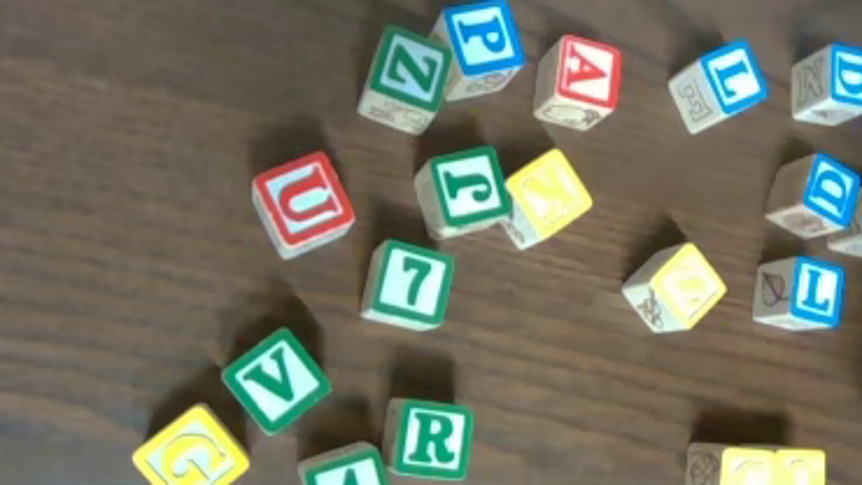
Q: In this image, would the yellow cube @ <543, 187> be right or left of the yellow block @ <688, 285>?
A) left
B) right
A: A
Q: Is the yellow block @ <688, 285> narrow enough to be grasped by fingers that can open only to 4 cm?
A) Yes
B) No
A: A
Q: In terms of width, is the yellow cube @ <543, 187> larger than 7 cm?
A) No
B) Yes
A: A
Q: For reaching the yellow block @ <688, 285>, does the yellow cube @ <543, 187> go up or down in the picture?
A) up
B) down
A: B
